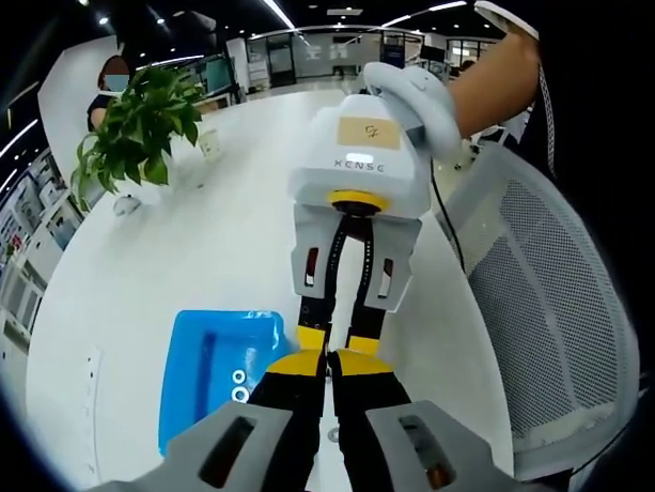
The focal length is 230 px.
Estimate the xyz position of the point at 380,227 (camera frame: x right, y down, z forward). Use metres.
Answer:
(0.035, -0.012, 0.145)

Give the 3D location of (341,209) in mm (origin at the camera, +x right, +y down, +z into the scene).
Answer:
(7, -18, 107)

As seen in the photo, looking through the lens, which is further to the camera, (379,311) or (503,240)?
(503,240)

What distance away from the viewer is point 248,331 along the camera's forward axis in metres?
0.216

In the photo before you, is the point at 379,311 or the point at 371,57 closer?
the point at 379,311

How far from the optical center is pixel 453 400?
0.165 meters

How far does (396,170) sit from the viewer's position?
81mm

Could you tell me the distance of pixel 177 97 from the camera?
1.088 ft

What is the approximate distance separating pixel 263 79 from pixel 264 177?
5.695 meters

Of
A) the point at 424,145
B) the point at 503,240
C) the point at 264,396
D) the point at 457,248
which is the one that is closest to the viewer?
the point at 264,396

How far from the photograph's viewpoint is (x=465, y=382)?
6.90 inches

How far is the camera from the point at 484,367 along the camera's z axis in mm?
181

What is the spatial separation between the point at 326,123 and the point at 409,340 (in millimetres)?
223

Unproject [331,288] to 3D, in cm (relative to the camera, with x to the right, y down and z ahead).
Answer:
(0.3, 2.9, 15.5)

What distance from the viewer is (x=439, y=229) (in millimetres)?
328

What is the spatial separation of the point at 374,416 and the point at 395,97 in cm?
12.6

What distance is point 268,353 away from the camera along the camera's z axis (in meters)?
0.217

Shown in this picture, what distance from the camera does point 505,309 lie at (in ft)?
0.777

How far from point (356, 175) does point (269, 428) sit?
90 mm

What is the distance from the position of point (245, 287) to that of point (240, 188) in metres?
0.252

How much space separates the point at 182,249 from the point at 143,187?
28.7 centimetres

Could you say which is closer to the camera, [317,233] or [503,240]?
[317,233]

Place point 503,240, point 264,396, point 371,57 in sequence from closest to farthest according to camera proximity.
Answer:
1. point 264,396
2. point 503,240
3. point 371,57
